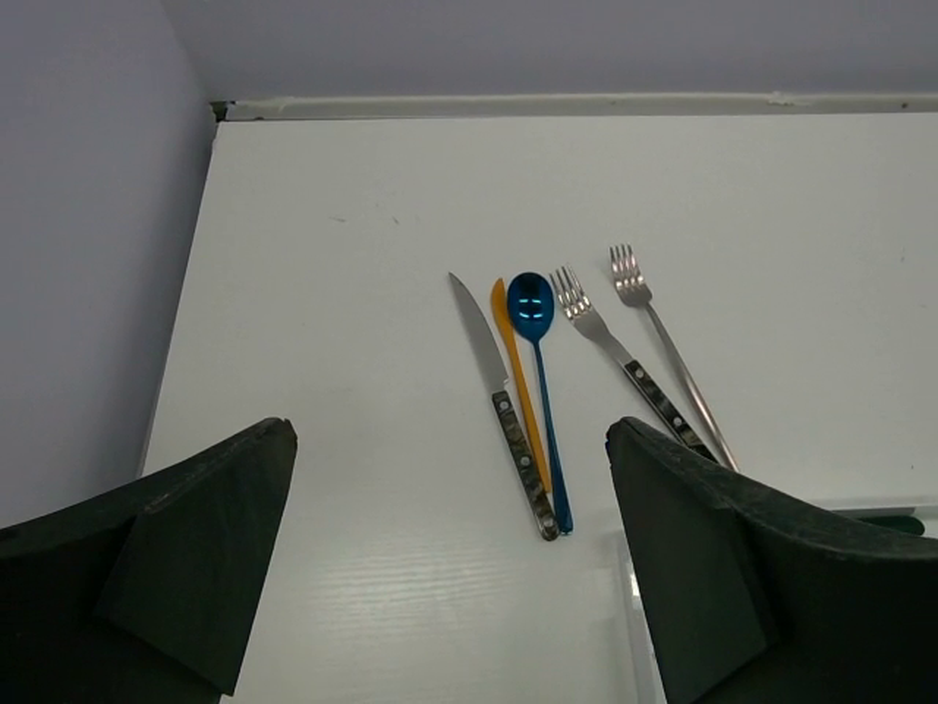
fingers to the blue spoon seen at (529, 292) forward along the tool axis:
25.4 centimetres
fingers to the knife seen at (479, 333) forward along the tool axis:
23.2 centimetres
fingers to the orange handle seen at (500, 299) forward along the tool axis:
26.3 centimetres
the knife seen at (479, 333) left/right from fingers:
1.2 centimetres to the right
TCP lateral offset to the blue spoon seen at (529, 292):
5.2 centimetres to the right
